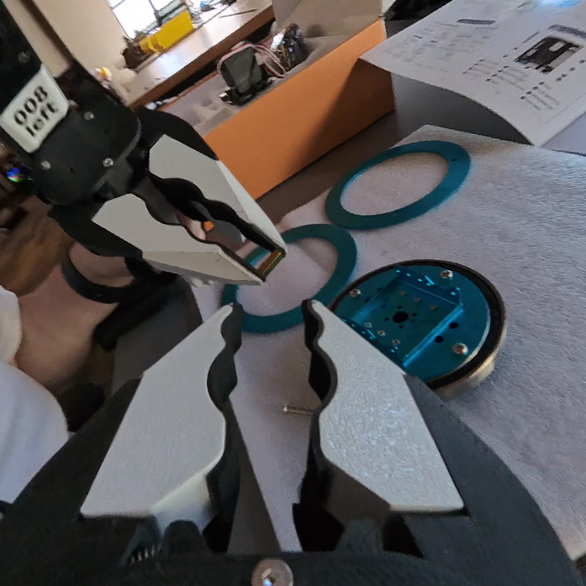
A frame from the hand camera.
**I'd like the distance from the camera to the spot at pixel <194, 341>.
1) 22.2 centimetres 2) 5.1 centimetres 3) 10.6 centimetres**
3

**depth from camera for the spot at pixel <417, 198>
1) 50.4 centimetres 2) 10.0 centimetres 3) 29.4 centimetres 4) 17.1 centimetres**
3

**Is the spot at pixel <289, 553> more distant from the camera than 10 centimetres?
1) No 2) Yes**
1

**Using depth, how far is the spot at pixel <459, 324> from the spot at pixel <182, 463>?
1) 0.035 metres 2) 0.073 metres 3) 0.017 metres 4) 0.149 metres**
4

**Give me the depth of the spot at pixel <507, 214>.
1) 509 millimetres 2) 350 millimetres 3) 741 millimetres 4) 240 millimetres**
4

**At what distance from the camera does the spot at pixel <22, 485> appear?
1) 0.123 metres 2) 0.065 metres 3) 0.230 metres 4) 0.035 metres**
3

